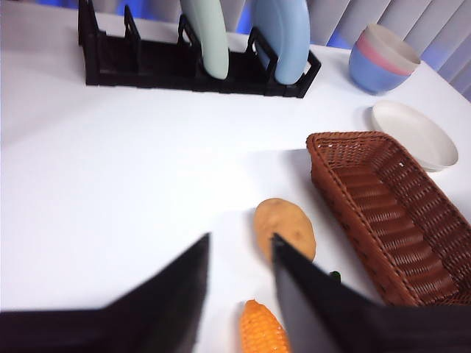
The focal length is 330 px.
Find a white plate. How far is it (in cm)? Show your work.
Location: (424, 139)
Edges: (377, 103), (452, 164)
Apparent size = √((452 − 377)² + (164 − 103)²) = 97 px
Physical size ≈ 19.5 cm
Distance from the camera = focal length × physical size ÷ apparent size = 330 × 19.5 ÷ 97 = 66.3 cm
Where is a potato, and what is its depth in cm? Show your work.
Location: (278, 216)
Edges: (255, 231), (312, 228)
Apparent size = √((312 − 255)² + (231 − 228)²) = 57 px
Physical size ≈ 6.3 cm
Distance from the camera = focal length × physical size ÷ apparent size = 330 × 6.3 ÷ 57 = 36.5 cm
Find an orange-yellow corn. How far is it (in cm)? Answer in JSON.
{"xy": [262, 334], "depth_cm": 28.5}
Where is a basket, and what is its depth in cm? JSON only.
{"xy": [409, 235], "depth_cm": 47.8}
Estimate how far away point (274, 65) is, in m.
0.593
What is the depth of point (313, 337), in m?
0.080
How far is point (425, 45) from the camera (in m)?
1.056
